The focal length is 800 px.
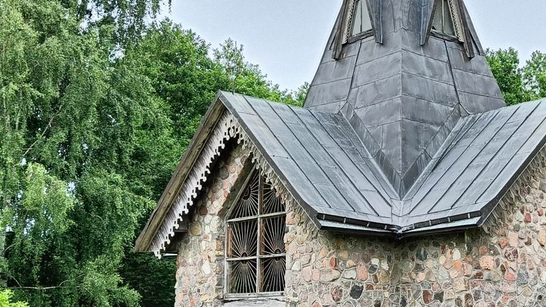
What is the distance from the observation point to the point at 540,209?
1007 cm

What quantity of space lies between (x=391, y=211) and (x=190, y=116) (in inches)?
733

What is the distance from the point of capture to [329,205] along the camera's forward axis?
9675 millimetres

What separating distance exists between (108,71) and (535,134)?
12768mm

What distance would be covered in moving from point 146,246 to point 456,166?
536cm

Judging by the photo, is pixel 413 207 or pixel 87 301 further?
pixel 87 301

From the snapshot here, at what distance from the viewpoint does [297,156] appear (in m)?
10.7

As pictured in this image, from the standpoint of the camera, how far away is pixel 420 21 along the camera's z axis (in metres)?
12.4

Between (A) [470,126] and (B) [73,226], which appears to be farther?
(B) [73,226]

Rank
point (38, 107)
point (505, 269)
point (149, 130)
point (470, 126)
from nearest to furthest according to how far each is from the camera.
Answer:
point (505, 269) < point (470, 126) < point (38, 107) < point (149, 130)

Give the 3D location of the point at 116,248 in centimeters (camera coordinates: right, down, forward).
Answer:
(-365, 229, 2012)

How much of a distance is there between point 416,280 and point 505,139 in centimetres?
231

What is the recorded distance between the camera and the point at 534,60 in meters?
29.9

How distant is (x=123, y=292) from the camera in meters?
20.5

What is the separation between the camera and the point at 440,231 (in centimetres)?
960

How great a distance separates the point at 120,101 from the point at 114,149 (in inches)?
48.3

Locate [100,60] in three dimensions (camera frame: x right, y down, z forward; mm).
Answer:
(-4090, -2243, 20594)

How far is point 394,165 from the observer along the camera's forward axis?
11.1m

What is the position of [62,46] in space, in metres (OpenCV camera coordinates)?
(-4.67, -2.43, 19.41)

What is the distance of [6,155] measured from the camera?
18611mm

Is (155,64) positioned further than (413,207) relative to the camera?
Yes

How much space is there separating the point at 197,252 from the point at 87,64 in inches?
334

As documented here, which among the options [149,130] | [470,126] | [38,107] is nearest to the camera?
[470,126]
